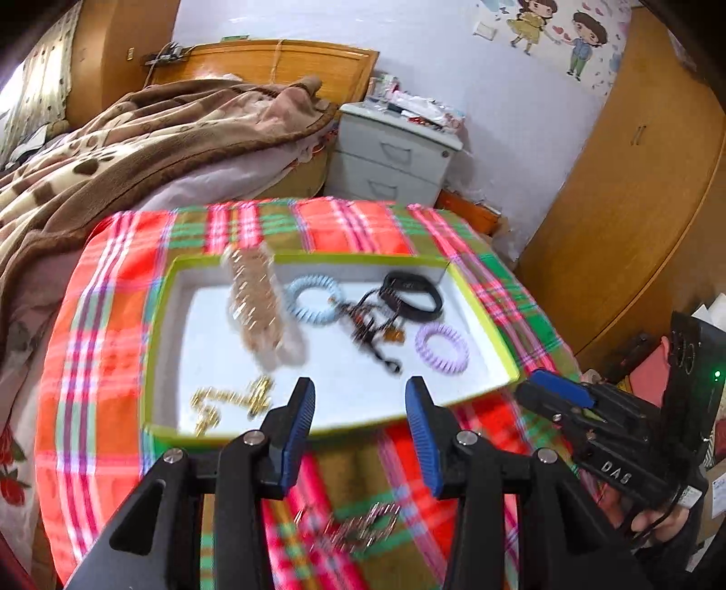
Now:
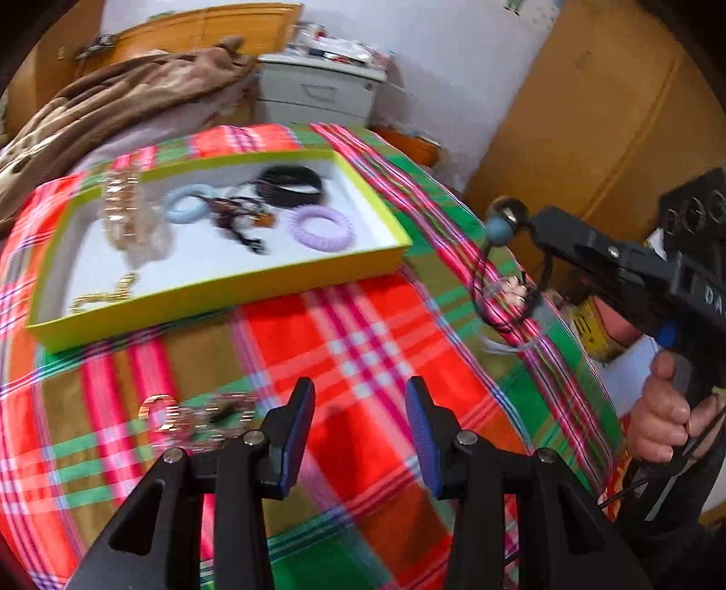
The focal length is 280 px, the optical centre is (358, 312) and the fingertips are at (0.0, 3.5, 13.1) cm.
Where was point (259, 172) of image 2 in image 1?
[383, 276]
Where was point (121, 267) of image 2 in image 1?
[252, 367]
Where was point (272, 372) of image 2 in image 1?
[412, 485]
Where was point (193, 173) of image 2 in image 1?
[318, 265]
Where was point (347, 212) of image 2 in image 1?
[462, 331]
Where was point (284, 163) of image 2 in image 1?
[405, 269]
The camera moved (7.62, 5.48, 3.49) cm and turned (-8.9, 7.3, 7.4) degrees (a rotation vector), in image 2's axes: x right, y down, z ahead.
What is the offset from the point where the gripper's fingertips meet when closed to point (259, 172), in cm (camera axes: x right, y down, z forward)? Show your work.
Match in image 1: (383, 276)
Lens distortion: too large to triangulate
Depth ~ 23.4 cm
Right of the camera ~ -9.6 cm
Down from the camera ~ -13.5 cm
Offset = (right, down, depth) - fingertips = (-9.6, -13.5, 23.4) - (0.0, 3.5, 13.1) = (-9.6, -17.0, 10.3) cm
Is that point where the fingertips would close? no
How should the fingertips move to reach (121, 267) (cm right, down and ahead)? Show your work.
Match in image 1: (252, 367)
Lens distortion: too large to triangulate
Depth ~ 14.9 cm
Right of the camera ~ -17.5 cm
Down from the camera ~ -3.3 cm
Offset = (right, down, depth) - fingertips = (-17.5, -3.3, 14.9) - (0.0, 3.5, 13.1) = (-17.5, -6.8, 1.8) cm
Is that point where the fingertips would close? no
